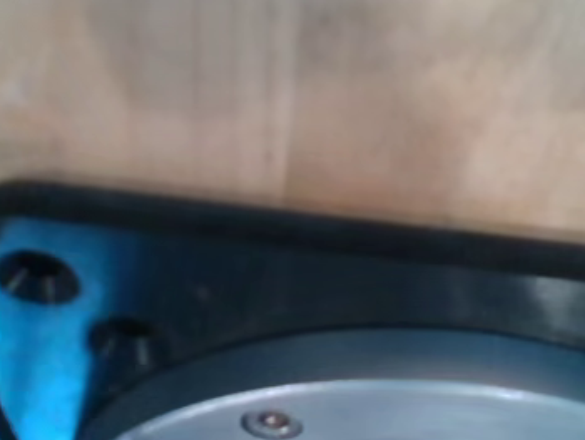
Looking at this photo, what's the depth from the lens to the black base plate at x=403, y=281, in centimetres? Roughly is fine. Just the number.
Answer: 13
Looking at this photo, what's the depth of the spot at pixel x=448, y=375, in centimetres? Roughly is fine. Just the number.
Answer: 13
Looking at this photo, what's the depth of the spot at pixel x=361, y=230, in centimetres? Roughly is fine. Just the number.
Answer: 13
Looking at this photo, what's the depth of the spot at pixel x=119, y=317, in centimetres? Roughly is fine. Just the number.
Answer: 14
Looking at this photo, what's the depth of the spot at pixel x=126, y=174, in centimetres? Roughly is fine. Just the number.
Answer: 13
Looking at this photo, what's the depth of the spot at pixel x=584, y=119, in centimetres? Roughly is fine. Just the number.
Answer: 12
